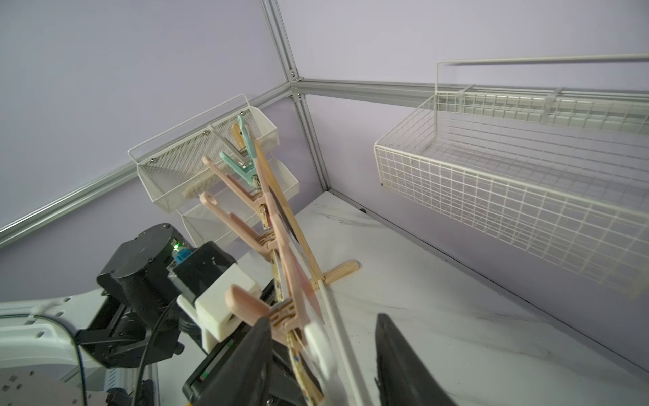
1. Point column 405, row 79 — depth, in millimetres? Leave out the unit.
425
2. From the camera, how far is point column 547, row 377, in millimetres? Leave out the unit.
383
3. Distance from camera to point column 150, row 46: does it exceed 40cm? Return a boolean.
True
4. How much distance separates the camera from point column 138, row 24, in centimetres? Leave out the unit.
49
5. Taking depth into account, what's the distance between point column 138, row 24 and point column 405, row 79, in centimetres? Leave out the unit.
57
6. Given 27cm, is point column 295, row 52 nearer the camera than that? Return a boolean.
False
